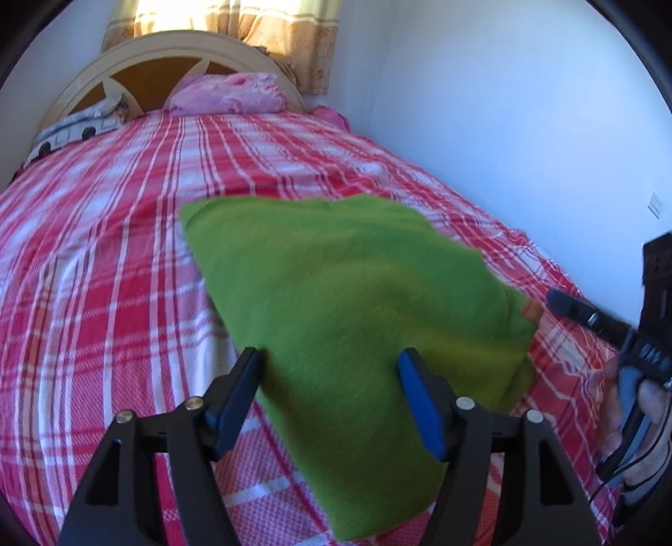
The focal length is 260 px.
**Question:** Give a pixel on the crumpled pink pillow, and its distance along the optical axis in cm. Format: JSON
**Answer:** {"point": [227, 93], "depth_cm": 85.1}

